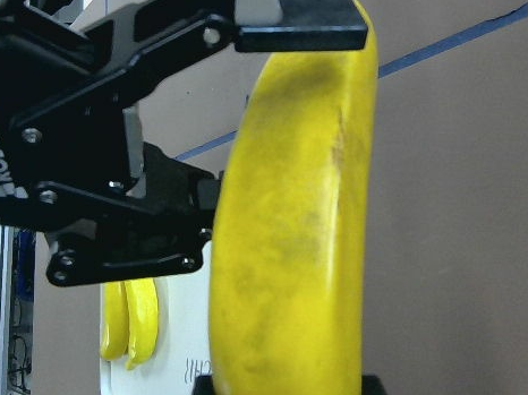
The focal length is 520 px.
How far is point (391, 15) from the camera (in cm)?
45.3
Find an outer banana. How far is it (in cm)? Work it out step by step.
Location: (142, 299)
Opposite edges: (130, 324), (158, 323)
Size in the image = √((158 − 130)² + (324 − 323)²) = 28 px
Physical size ≈ 3.9 cm
Distance = focal length × physical size / size in the image = 520 × 3.9 / 28 = 72.4 cm
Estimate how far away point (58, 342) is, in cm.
99.8
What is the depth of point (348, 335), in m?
0.122
